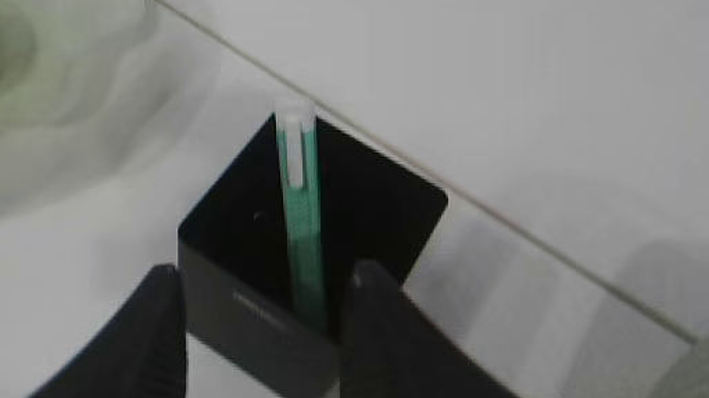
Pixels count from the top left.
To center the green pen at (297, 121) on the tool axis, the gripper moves 15 mm right and 22 mm down.
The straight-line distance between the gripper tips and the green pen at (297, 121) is 129 mm.
